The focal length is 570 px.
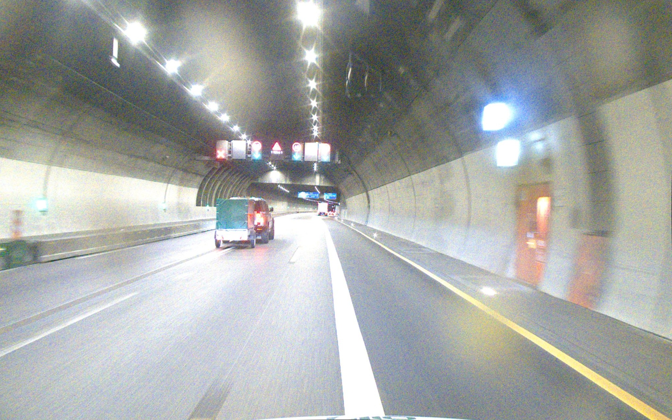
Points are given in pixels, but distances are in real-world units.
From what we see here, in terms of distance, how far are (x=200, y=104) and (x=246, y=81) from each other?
429 centimetres

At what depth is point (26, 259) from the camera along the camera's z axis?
1350 cm

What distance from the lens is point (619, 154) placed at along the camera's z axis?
8.35 metres

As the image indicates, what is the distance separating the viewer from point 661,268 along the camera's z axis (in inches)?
287

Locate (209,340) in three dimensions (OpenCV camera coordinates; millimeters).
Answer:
(-1500, 1453, 6417)

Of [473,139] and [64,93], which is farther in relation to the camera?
[64,93]

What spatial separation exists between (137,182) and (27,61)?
756 inches

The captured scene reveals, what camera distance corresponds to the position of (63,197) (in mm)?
27139

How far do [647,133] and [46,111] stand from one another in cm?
2198

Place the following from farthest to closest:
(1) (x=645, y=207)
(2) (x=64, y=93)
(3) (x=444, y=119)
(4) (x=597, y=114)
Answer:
(2) (x=64, y=93) > (3) (x=444, y=119) > (4) (x=597, y=114) > (1) (x=645, y=207)

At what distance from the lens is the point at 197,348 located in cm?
603

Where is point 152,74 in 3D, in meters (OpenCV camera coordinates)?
(-8.79, -5.84, 26.26)

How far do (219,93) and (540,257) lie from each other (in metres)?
25.8

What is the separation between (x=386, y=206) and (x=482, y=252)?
940 inches

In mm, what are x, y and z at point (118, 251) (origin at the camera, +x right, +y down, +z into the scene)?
(-7353, 1411, 18662)

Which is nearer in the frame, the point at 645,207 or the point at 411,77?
the point at 645,207

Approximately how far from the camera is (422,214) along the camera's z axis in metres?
25.2

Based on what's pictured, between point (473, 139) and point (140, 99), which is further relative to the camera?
point (140, 99)

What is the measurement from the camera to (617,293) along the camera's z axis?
26.8 feet

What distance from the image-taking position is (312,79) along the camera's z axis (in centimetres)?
2722

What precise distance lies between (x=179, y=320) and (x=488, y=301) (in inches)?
193

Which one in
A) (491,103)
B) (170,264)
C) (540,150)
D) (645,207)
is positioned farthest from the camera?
(170,264)

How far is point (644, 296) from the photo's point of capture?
7519 millimetres
